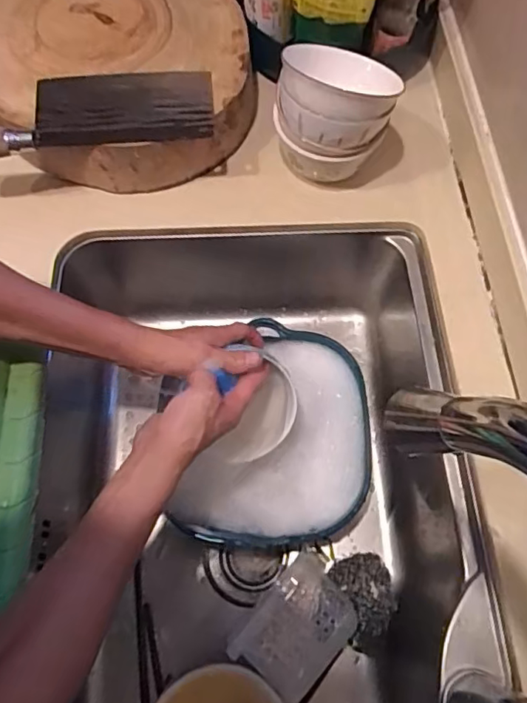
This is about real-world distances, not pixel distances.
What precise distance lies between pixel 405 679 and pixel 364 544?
0.472ft

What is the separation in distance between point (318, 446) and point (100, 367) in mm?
304

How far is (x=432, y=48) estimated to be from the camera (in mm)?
708

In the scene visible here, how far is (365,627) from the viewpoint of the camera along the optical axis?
0.637 meters

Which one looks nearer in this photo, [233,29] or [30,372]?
[30,372]

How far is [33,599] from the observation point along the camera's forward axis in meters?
0.416

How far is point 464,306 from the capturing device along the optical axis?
23.37 inches

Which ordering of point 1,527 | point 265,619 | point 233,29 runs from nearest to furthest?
point 1,527 < point 265,619 < point 233,29

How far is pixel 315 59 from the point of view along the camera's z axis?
57.9 cm

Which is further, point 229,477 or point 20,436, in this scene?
point 229,477

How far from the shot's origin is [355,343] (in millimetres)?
792

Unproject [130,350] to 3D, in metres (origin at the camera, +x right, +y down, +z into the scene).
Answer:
(-0.126, -0.002, 0.532)

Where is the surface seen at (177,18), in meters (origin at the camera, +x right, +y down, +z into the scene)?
(-0.103, -0.400, 0.639)

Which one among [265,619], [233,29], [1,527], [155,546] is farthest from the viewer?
[155,546]

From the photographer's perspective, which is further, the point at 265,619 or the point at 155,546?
the point at 155,546

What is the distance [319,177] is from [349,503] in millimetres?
379

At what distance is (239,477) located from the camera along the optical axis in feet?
2.191

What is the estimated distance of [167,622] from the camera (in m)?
0.664

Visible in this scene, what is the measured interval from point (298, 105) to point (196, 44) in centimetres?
18.5

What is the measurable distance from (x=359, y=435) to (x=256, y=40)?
1.658 ft

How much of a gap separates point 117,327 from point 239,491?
254mm

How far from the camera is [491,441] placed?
0.238 m

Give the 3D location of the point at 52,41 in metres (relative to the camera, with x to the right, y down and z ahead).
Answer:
(-0.238, -0.353, 0.613)
